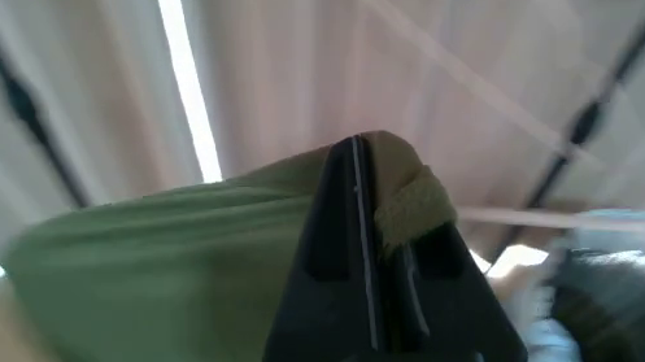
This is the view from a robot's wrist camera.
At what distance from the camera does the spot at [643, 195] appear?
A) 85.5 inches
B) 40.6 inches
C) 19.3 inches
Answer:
B
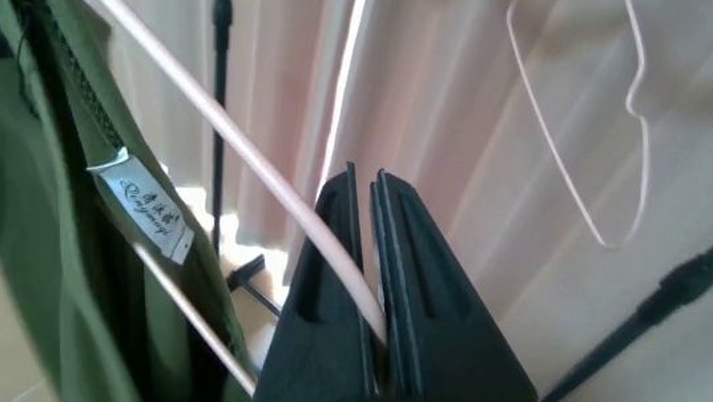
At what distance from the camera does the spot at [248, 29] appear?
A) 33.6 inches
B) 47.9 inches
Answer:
A
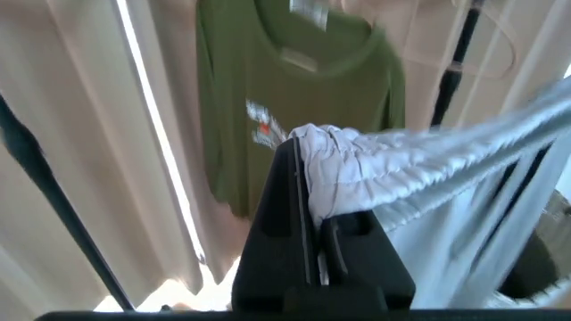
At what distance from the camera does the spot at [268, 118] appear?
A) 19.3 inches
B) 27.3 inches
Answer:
A
